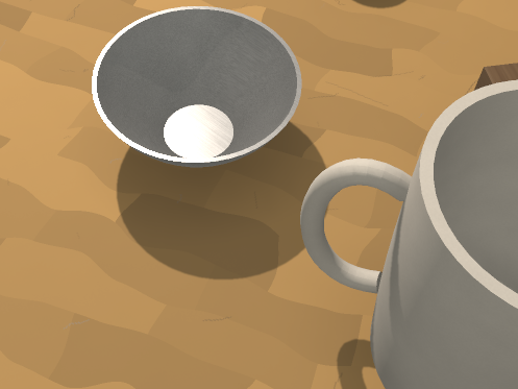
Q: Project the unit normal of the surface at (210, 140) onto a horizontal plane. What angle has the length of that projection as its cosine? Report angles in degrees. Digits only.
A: 90
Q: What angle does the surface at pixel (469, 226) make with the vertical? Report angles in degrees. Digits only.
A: 4
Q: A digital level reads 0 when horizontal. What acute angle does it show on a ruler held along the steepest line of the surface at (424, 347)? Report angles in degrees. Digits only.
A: 88
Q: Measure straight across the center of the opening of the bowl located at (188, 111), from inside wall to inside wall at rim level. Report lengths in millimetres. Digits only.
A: 102
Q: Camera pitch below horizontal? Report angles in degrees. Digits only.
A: 57
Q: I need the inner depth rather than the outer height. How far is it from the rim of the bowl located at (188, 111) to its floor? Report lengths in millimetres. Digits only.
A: 45
